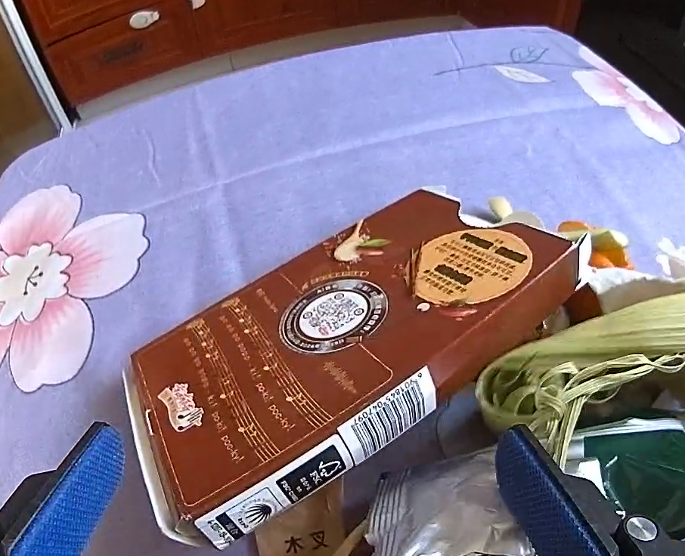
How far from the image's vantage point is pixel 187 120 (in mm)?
332

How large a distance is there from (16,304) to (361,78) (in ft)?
1.004

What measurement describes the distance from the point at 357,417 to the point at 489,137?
244 millimetres

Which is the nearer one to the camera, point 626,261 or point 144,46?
point 626,261

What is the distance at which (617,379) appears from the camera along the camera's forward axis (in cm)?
13.4

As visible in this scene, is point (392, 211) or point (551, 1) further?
point (551, 1)

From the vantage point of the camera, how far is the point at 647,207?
27.1 cm

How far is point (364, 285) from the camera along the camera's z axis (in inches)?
7.28

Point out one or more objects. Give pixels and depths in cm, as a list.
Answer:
- brown carton [351,356]: 15.7 cm
- purple flowered tablecloth [290,129]: 31.7 cm

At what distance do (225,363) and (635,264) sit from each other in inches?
9.36

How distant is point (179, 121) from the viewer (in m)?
0.333

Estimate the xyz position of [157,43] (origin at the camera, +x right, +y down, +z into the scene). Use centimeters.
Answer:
(-49.4, -65.7, 109.4)

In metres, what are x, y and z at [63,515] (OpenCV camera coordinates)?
(-0.055, 0.047, 0.072)

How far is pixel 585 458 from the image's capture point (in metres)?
0.128

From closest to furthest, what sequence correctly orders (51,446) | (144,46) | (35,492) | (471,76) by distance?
(35,492) → (51,446) → (471,76) → (144,46)

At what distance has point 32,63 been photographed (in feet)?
3.056

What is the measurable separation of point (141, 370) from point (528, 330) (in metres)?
0.159

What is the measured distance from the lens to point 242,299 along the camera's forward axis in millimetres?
202
